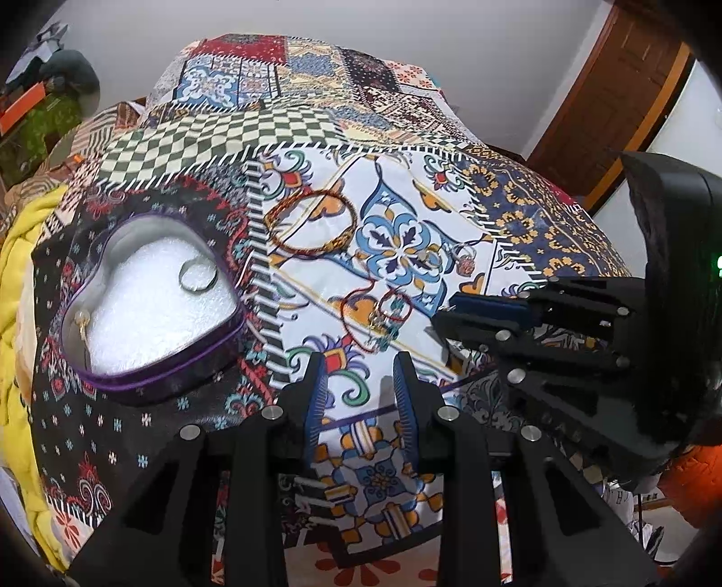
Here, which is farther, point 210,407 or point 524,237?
point 524,237

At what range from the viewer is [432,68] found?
3.908 ft

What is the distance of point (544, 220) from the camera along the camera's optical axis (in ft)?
0.736

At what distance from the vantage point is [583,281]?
0.423ft

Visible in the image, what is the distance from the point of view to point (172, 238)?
0.132 m

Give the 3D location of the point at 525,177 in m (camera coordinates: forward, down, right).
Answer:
(0.260, -0.131, 0.187)

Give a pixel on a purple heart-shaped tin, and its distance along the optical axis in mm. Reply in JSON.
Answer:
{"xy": [149, 383], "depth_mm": 87}

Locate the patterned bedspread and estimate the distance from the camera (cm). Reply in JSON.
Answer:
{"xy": [533, 211], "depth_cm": 23.2}

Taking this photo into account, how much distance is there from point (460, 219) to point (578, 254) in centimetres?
11.8

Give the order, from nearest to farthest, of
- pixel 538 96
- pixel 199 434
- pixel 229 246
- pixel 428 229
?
pixel 199 434 → pixel 229 246 → pixel 428 229 → pixel 538 96

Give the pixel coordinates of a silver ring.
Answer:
[198,276]

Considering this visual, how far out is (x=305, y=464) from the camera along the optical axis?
0.221ft

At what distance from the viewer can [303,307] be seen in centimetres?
15.8

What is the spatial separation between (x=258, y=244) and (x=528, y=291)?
17.2 centimetres

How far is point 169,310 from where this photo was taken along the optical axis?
112 mm

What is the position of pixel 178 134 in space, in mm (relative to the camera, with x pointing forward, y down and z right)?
(195, -153, -180)

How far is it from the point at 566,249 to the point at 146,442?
328 mm

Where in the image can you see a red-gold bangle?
(311, 221)

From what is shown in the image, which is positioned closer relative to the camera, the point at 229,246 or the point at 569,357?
the point at 569,357

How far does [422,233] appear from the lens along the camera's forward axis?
0.712ft

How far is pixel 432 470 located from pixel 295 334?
0.105 m
